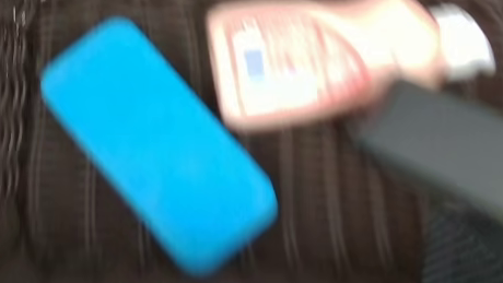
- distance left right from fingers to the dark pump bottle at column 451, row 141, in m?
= right by 0.089
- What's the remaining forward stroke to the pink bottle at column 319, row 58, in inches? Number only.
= 5.9
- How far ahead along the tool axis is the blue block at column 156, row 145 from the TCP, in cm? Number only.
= 13.5
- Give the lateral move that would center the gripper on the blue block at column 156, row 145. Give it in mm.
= left by 14
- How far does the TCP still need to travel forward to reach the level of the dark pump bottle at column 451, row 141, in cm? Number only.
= 9.9
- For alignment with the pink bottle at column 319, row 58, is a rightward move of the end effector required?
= Yes
